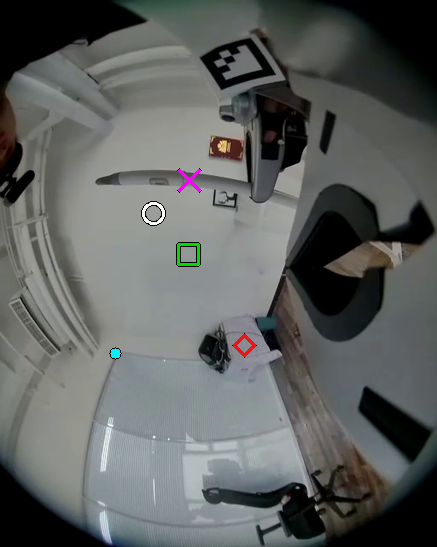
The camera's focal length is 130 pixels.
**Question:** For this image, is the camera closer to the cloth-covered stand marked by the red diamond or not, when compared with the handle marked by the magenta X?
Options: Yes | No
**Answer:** No

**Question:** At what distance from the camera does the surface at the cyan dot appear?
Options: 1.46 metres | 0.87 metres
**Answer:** 1.46 metres

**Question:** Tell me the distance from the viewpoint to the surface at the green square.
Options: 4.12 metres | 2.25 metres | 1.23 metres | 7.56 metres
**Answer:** 1.23 metres

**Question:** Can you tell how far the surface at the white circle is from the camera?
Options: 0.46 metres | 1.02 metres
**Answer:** 1.02 metres

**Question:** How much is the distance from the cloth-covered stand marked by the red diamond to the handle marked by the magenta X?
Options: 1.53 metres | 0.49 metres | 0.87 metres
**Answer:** 1.53 metres

